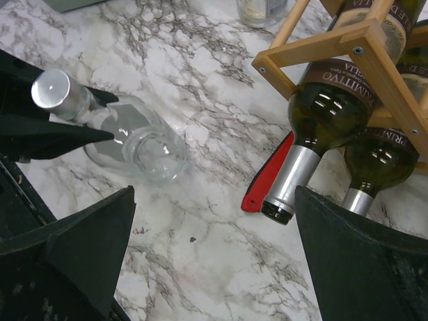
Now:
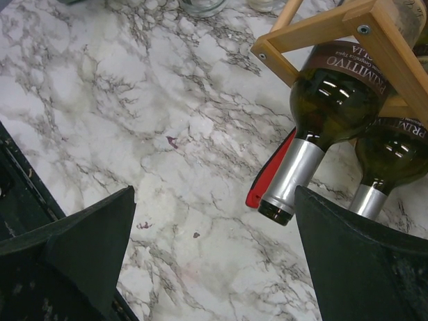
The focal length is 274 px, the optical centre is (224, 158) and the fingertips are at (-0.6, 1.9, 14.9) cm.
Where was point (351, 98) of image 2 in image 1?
[343, 109]
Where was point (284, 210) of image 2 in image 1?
[286, 210]
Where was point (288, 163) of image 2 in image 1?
[287, 167]
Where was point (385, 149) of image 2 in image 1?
[371, 156]
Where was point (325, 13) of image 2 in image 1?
[323, 35]
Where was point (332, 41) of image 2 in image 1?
[327, 59]
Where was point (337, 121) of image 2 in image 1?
[332, 130]
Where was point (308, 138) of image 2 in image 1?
[306, 144]
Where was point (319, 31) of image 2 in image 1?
[317, 50]
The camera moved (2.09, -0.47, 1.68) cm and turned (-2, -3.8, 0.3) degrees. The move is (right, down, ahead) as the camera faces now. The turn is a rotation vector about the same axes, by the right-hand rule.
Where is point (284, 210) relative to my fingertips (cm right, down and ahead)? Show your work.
Match in image 1: (286, 210)
Lens distortion: small
With the camera's turn undone = (286, 210) rotated by (2, 3.8, -0.3) degrees = (305, 201)
Parallax in x = 305 - 284 = 21 px
Pixels from centre = 305 - 224 = 81 px
Depth = (focal length · move right - pixels from centre · move ahead) / parallax = (274 · 2.09 - 81 · 1.68) / 21 = (572.66 - 136.08) / 21 = 436.58 / 21 = 20.8 cm
Right of the camera = (x - centre x) · depth / focal length = (284 - 224) · 20.8 / 274 = 4.6 cm
Down from the camera = (y - centre y) · depth / focal length = (210 - 158) · 20.8 / 274 = 3.9 cm
From the fingertips = (right, down, depth) - fingertips = (4.6, 3.9, 20.8) - (-0.6, 1.9, 14.9) = (5.2, 2.0, 5.9) cm
Would closing now pinch that exact spot? no
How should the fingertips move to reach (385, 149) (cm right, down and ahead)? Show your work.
Match in image 1: (371, 156)
Lens distortion: small, but the parallax is too slight for a reliable depth
Depth by eye ≈ 26.3 cm
Right of the camera ≈ 15.6 cm
Down from the camera ≈ -0.8 cm
From the fingertips = (right, down, depth) - fingertips = (15.6, -0.8, 26.3) - (-0.6, 1.9, 14.9) = (16.2, -2.7, 11.4) cm
Would closing now pinch that exact spot? no
